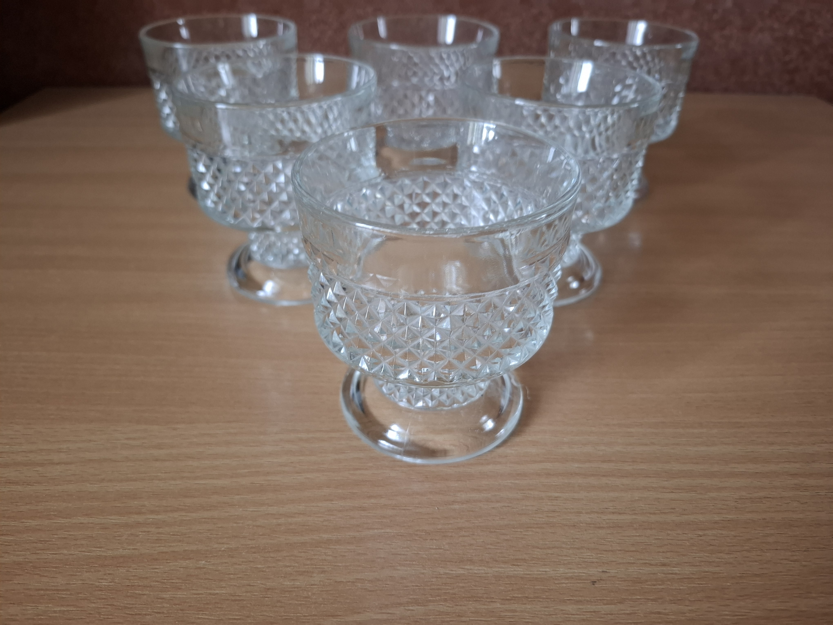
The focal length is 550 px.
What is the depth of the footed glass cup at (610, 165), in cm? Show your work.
Edge pixels: (557, 58), (557, 306)
Real span ~ 11.5 cm
Apparent span = 306 - 58 = 248 px
Distance = focal length * real span / apparent span = 550 * 11.5 / 248 = 25.5 cm
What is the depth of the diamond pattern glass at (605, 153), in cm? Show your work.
Edge pixels: (558, 58), (558, 306)
Real span ~ 11.5 cm
Apparent span = 306 - 58 = 248 px
Distance = focal length * real span / apparent span = 550 * 11.5 / 248 = 25.5 cm
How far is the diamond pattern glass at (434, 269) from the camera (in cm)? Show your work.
Edge pixels: (434, 118), (434, 462)
Real span ~ 11.6 cm
Apparent span = 462 - 118 = 344 px
Distance = focal length * real span / apparent span = 550 * 11.6 / 344 = 18.5 cm
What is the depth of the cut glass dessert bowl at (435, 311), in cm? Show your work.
Edge pixels: (435, 118), (435, 462)
Real span ~ 11.6 cm
Apparent span = 462 - 118 = 344 px
Distance = focal length * real span / apparent span = 550 * 11.6 / 344 = 18.5 cm
